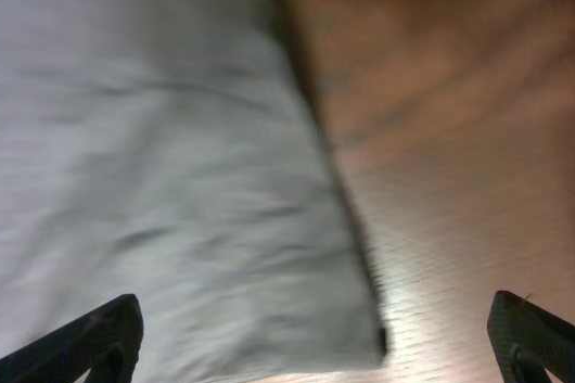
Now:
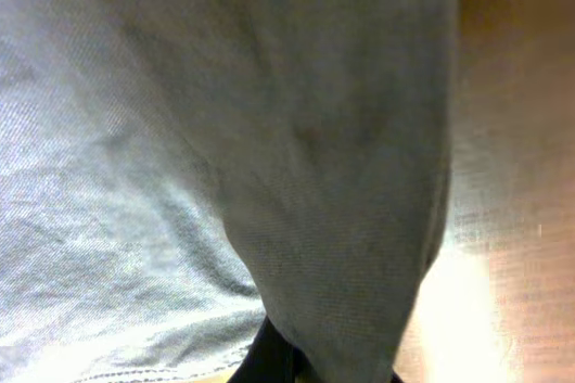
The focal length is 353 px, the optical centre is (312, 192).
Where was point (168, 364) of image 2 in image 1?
out of view
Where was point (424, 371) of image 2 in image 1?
out of view
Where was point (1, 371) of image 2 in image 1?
out of view
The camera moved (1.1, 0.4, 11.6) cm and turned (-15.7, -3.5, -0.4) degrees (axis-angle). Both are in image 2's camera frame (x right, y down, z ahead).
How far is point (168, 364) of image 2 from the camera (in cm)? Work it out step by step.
Match in image 1: out of view, so can't triangulate
Depth: about 12.2 cm
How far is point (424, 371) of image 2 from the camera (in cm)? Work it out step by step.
Match in image 1: out of view, so can't triangulate
Depth: about 11.9 cm
